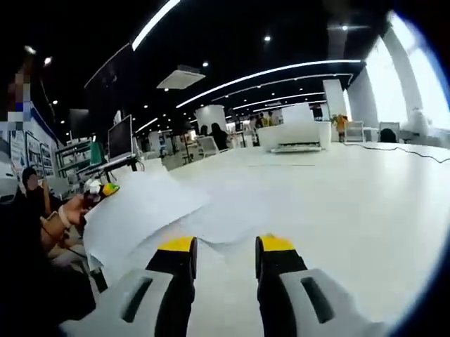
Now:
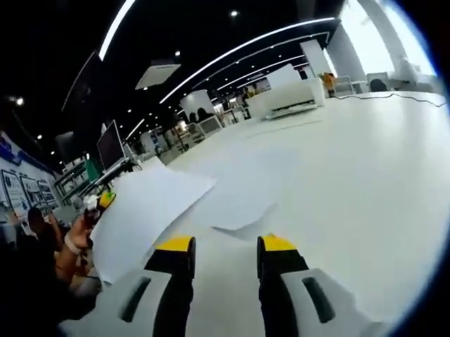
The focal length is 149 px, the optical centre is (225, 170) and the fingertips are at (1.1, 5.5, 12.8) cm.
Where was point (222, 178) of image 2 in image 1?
[217, 200]
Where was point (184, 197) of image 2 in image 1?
[179, 206]
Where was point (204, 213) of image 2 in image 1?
[196, 225]
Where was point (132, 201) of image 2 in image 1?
[132, 197]
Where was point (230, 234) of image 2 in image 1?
[212, 247]
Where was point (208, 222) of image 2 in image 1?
[198, 232]
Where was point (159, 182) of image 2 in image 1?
[160, 189]
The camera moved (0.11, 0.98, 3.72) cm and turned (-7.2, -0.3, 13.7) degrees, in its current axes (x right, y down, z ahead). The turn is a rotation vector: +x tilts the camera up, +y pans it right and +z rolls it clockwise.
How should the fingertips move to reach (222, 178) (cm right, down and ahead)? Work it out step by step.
In image 1: (217, 200)
Lens distortion: small
Without the rotation = (217, 200) rotated by (7.2, 0.3, -13.7) degrees = (223, 182)
Shift in y = 182 - 178 = 4 px, too small to triangulate
Depth ≈ 29.9 cm
Right of the camera = (x - centre x) × depth / focal length = (222 - 225) × 29.9 / 149 = -0.6 cm
Down from the camera = (y - centre y) × depth / focal length = (178 - 170) × 29.9 / 149 = 1.6 cm
Offset = (right, down, depth) - fingertips = (-0.6, 1.6, 29.9) - (1.1, 5.5, 12.8) = (-1.7, -3.9, 17.1) cm
Would the fingertips close on that exact spot? no
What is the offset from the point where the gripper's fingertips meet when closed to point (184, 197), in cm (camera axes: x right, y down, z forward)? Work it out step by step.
In image 1: (179, 206)
Lens distortion: small
Without the rotation = (179, 206) rotated by (7.2, 0.3, -13.7) degrees = (188, 196)
Shift in x = 188 - 184 = 4 px, too small to triangulate
Depth ≈ 28.1 cm
Right of the camera ≈ -8.0 cm
Down from the camera ≈ 5.3 cm
Offset = (right, down, depth) - fingertips = (-8.0, 5.3, 28.1) - (1.1, 5.5, 12.8) = (-9.1, -0.2, 15.3) cm
Would the fingertips close on that exact spot? no
